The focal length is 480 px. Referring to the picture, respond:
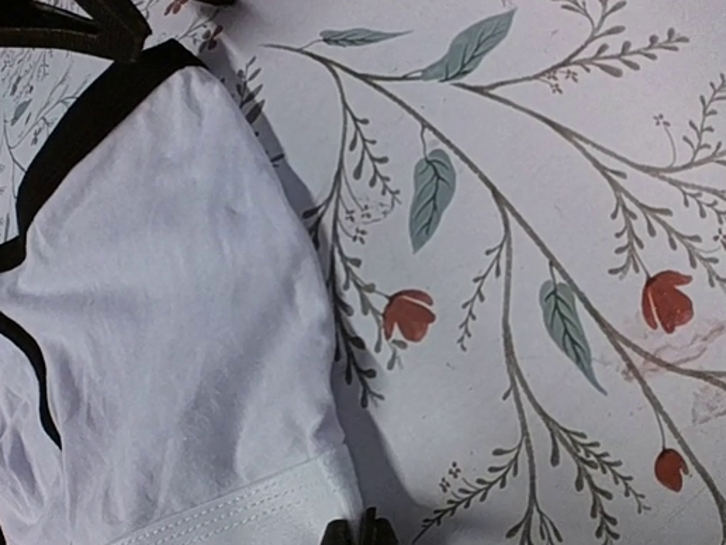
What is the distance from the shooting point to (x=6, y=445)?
16.5 centimetres

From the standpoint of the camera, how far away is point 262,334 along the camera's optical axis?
0.115 m

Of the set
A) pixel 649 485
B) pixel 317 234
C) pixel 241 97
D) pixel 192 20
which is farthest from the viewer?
pixel 192 20

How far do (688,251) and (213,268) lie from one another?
4.49 inches

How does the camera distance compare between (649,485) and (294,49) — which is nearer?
(649,485)

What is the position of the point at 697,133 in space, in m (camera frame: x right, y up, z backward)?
(0.068, 0.029, -0.079)

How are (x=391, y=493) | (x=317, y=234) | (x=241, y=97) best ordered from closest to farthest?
(x=391, y=493) < (x=317, y=234) < (x=241, y=97)

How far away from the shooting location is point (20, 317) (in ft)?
0.550

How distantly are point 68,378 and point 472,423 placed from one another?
0.460ft

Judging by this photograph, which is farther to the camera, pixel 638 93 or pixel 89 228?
pixel 89 228

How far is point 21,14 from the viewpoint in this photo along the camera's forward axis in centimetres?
12.0

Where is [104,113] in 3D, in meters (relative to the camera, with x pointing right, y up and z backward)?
(-0.091, 0.058, -0.148)

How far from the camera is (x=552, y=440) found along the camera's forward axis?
0.082 metres

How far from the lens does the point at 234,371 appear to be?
11.6 centimetres

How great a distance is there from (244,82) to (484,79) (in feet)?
0.254

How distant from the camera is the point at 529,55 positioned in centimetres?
9.9

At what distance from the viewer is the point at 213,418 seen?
11.5 centimetres

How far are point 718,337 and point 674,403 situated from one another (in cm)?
1.5

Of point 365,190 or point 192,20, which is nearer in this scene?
point 365,190

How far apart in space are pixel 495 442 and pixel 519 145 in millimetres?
61

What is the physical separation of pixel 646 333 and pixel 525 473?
35 mm

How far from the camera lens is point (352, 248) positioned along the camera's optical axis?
0.363ft

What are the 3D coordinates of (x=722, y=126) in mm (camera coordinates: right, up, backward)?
(74, 31, -77)
